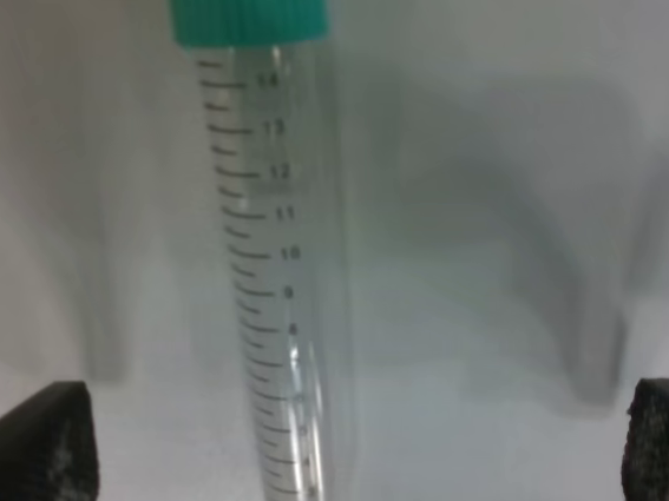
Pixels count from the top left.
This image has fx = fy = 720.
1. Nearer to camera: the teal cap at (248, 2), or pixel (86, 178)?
teal cap at (248, 2)
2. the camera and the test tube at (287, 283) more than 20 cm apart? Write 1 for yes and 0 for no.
0
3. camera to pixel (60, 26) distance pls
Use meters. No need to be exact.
0.11
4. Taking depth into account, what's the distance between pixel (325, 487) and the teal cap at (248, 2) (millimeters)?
85
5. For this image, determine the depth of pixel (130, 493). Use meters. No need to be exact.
0.14
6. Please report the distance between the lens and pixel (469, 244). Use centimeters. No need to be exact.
12
